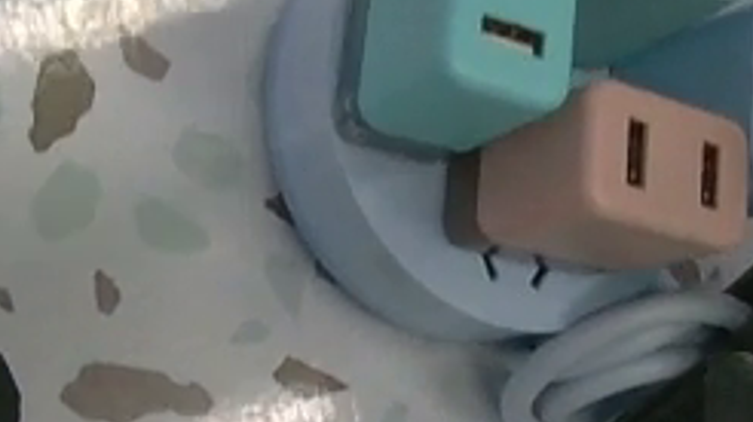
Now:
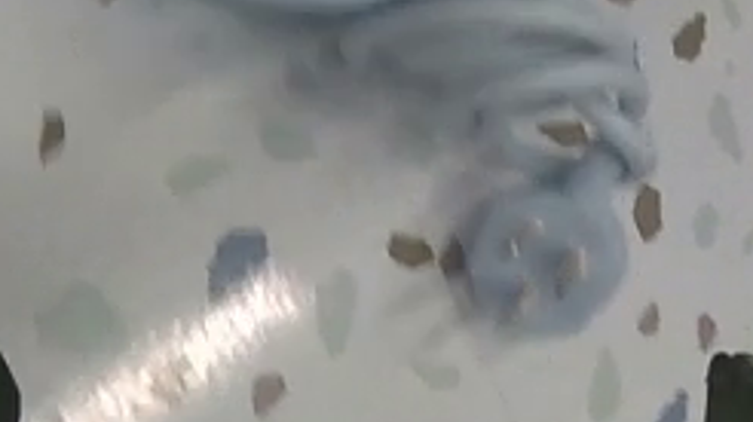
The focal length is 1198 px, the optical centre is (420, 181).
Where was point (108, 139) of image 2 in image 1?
hidden
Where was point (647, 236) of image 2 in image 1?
out of view
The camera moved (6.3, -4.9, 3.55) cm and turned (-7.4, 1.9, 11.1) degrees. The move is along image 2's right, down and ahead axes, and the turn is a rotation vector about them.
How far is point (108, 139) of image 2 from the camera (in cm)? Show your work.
Match in image 1: hidden, so can't triangulate
Estimated depth ≈ 25.1 cm
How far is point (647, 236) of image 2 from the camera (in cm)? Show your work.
Match in image 1: out of view, so can't triangulate
Estimated depth ≈ 34.4 cm
